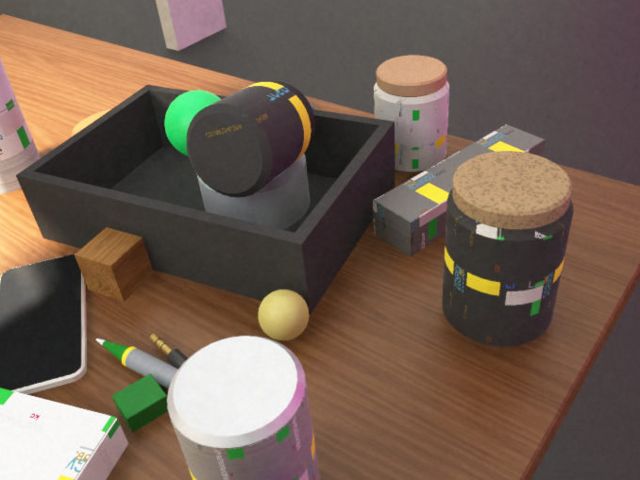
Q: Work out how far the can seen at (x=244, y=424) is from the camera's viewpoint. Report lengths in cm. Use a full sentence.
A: Relative to the camera, the can seen at (x=244, y=424) sits at a depth of 32.1 cm.
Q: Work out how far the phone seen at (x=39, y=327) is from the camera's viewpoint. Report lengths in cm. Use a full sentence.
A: Relative to the camera, the phone seen at (x=39, y=327) sits at a depth of 53.4 cm.
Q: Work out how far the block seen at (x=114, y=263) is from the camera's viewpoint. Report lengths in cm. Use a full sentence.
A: Relative to the camera, the block seen at (x=114, y=263) sits at a depth of 54.0 cm.
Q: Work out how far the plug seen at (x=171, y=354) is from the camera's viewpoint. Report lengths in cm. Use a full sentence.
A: Relative to the camera, the plug seen at (x=171, y=354) sits at a depth of 49.5 cm.
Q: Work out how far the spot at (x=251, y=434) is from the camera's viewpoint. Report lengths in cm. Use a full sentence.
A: Relative to the camera, the spot at (x=251, y=434) sits at a depth of 31.8 cm.
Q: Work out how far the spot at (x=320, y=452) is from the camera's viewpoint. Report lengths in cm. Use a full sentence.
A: Relative to the camera, the spot at (x=320, y=452) sits at a depth of 43.1 cm.
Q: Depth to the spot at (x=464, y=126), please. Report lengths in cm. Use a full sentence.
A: Relative to the camera, the spot at (x=464, y=126) sits at a depth of 206.6 cm.
